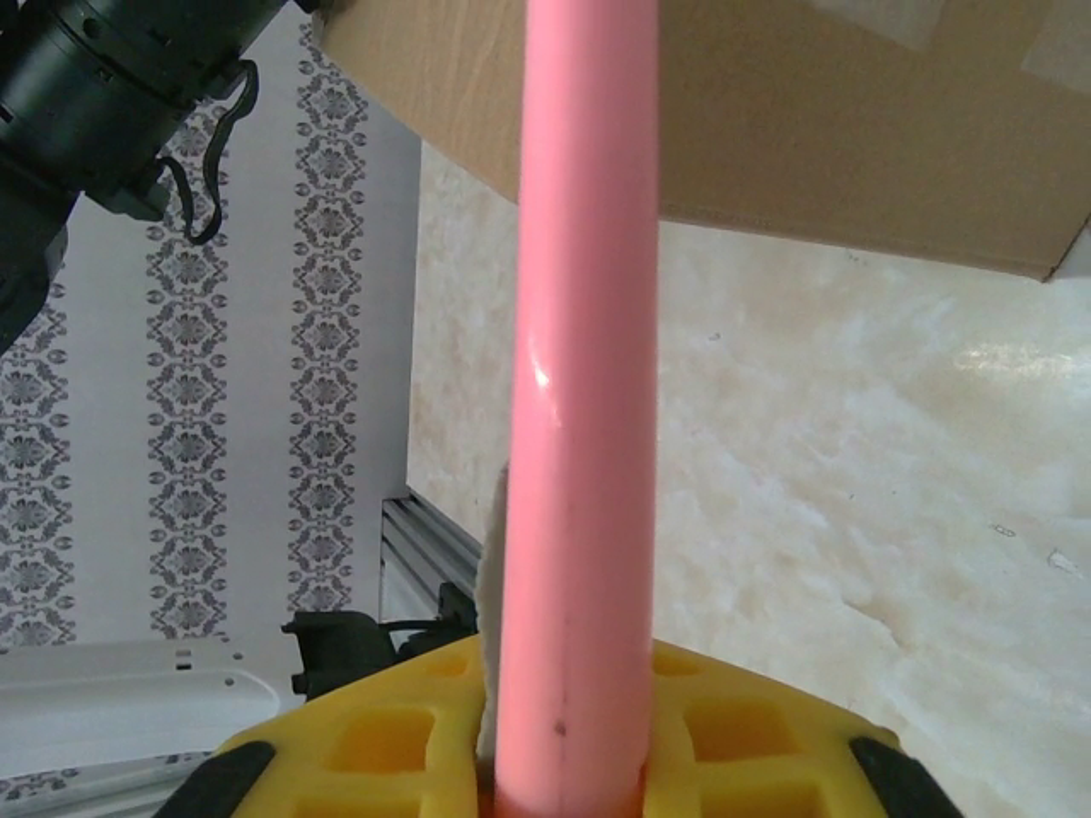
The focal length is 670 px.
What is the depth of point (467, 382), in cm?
55.2
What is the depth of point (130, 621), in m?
0.668
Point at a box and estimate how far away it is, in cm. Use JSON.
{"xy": [895, 126], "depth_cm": 13.5}
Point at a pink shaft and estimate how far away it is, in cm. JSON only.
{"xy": [582, 501], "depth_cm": 5.6}
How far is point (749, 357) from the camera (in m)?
0.281
